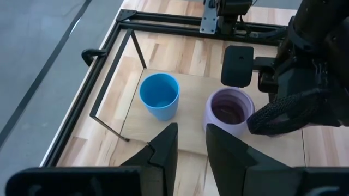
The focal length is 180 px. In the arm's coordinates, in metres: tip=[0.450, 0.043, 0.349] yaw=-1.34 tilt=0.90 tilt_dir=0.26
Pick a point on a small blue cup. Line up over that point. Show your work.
Small blue cup: pixel (159, 96)
Where the gripper would land: (187, 187)
Gap right in the picture ~ -0.061 m
Gap up in the picture ~ 0.187 m
Picture right, in the arm's axes = (cos(yaw), sin(yaw)) = (cos(-1.34), sin(-1.34)) = (0.229, -0.973)
Picture up, in the arm's axes = (-sin(yaw), cos(yaw)) = (0.973, 0.229)
Move = gap right * picture right + gap up * picture up = -0.061 * (0.229, -0.973) + 0.187 * (0.973, 0.229) = (0.168, 0.102) m
Goal = tip + move = (0.450, 0.043) + (0.168, 0.102) = (0.618, 0.145) m
Distance to move = sqrt(0.168**2 + 0.102**2) = 0.197 m
Lined up already (within 0.02 m)? 0.197 >= 0.02, so no
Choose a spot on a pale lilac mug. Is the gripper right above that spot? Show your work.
Pale lilac mug: pixel (229, 111)
Where the gripper would land: (187, 187)
Gap right in the picture ~ 0.095 m
Gap up in the picture ~ 0.140 m
Picture right, in the arm's axes = (cos(yaw), sin(yaw)) = (cos(-1.34), sin(-1.34)) = (0.229, -0.973)
Picture up, in the arm's axes = (-sin(yaw), cos(yaw)) = (0.973, 0.229)
Move = gap right * picture right + gap up * picture up = 0.095 * (0.229, -0.973) + 0.140 * (0.973, 0.229) = (0.158, -0.060) m
Goal = tip + move = (0.450, 0.043) + (0.158, -0.060) = (0.608, -0.017) m
Distance to move = sqrt(0.158**2 + (-0.060)**2) = 0.169 m
Lined up (within 0.02 m)? 0.169 >= 0.02, so no
